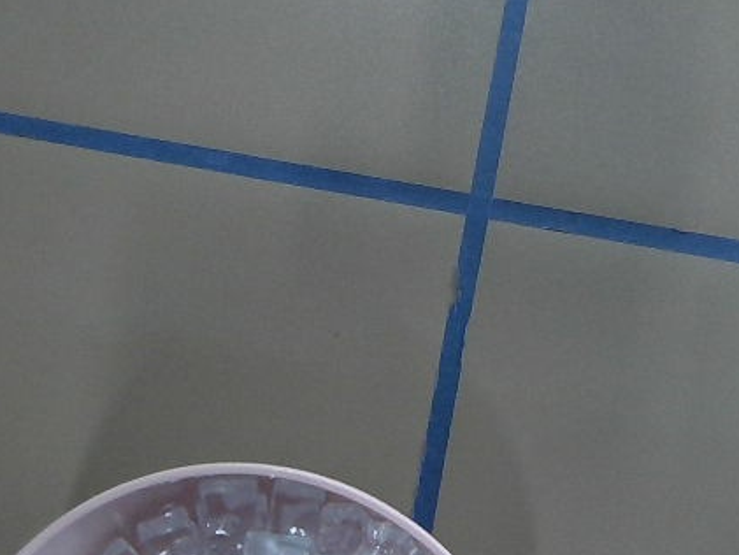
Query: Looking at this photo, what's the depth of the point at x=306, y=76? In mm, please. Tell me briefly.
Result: The camera is separated from the point at x=306, y=76 by 372 millimetres.
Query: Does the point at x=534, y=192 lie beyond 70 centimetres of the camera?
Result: nope
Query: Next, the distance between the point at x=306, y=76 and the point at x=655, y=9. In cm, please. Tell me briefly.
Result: Measured in 3D, the distance from the point at x=306, y=76 to the point at x=655, y=9 is 16.2 centimetres.
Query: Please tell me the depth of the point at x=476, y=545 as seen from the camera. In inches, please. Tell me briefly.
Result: The point at x=476, y=545 is at a depth of 14.0 inches.
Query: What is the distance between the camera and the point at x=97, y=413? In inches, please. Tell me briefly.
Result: The z-distance from the camera to the point at x=97, y=413 is 14.5 inches.
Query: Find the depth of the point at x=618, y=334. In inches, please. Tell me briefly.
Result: The distance from the camera to the point at x=618, y=334 is 14.1 inches.
